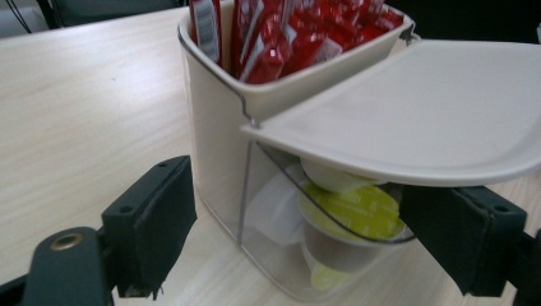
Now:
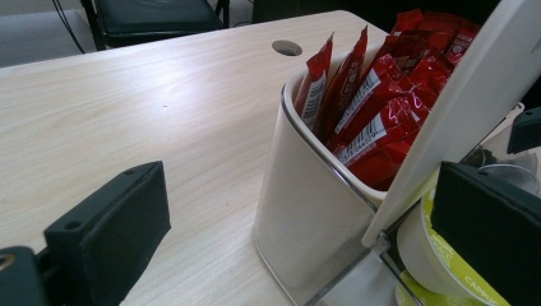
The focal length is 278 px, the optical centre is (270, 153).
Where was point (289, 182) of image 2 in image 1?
[198, 108]
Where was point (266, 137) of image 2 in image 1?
hidden
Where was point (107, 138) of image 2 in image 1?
[54, 110]
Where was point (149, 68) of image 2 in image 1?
[98, 46]
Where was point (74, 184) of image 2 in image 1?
[19, 151]
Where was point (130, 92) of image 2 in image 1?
[78, 68]
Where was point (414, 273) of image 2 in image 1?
[313, 177]
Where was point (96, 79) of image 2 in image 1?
[41, 58]
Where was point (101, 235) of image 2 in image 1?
on the gripper
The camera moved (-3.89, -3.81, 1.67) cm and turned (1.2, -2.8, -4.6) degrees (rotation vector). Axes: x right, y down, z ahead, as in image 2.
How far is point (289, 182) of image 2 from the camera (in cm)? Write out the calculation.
In image 1: (198, 108)
Lens distortion: small
With the camera's turn undone = (198, 108) rotated by (-1.2, 2.8, 4.6) degrees = (216, 109)
Parallax in x = 216 - 289 = -73 px
Pixels from centre = 216 - 270 = -54 px
Depth = (focal length * move right - pixels from centre * move ahead) / parallax = (278 * (-3.89) - (-54) * 1.67) / (-73) = (-1081.42 - (-90.18)) / (-73) = -991.24 / (-73) = 13.6 cm
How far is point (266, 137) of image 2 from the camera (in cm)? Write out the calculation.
In image 1: hidden, so can't triangulate
Estimated depth ~ 29.6 cm
